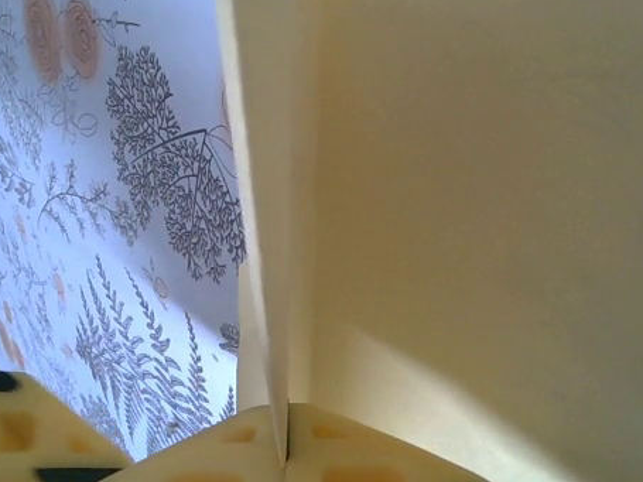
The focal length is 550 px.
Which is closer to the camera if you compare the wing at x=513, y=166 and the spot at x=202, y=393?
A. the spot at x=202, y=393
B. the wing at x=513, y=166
B
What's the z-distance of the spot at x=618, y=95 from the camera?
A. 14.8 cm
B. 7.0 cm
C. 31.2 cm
B
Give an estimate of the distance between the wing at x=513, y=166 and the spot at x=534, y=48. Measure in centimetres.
1.6 cm
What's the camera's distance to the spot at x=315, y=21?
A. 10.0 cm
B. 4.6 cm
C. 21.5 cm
A
